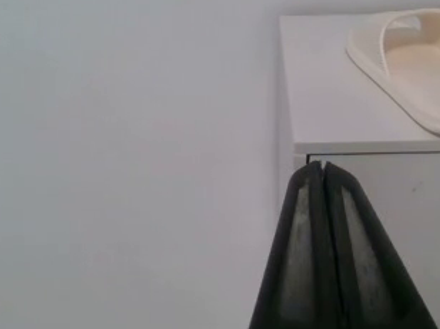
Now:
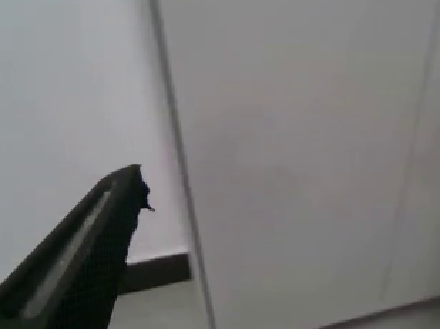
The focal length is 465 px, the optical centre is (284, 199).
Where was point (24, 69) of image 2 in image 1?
[180, 211]
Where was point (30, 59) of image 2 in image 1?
[187, 205]
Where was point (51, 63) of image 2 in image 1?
[202, 210]
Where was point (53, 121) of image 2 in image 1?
[192, 247]
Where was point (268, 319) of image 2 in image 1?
out of view
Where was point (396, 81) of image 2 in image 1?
out of view
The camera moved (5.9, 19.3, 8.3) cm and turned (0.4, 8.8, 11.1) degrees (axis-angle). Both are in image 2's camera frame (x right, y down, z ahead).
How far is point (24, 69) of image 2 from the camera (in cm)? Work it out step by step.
Same point in image 1: (180, 211)
Lens distortion: small
Corrected for the turn = (180, 211) rotated by (-0.4, -8.8, -11.1) degrees = (107, 243)
Parallax in y = 243 − 69 = 174 px
Pixels from centre = 243 − 199 = 44 px
Depth = (focal length × move down − pixels from centre × move ahead) ÷ parallax = (465 × 19.3 − 44 × 8.3) ÷ 174 = (8974.5 − 365.2) ÷ 174 = 8609.3 ÷ 174 = 49.5 cm
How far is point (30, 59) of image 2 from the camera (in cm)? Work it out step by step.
Same point in image 1: (187, 205)
Lens distortion: small
Corrected for the turn = (187, 205) rotated by (-0.4, -8.8, -11.1) degrees = (113, 235)
Parallax in y = 235 − 59 = 176 px
Pixels from centre = 235 − 199 = 36 px
Depth = (focal length × move down − pixels from centre × move ahead) ÷ parallax = (465 × 19.3 − 36 × 8.3) ÷ 176 = (8974.5 − 298.8) ÷ 176 = 8675.7 ÷ 176 = 49.3 cm
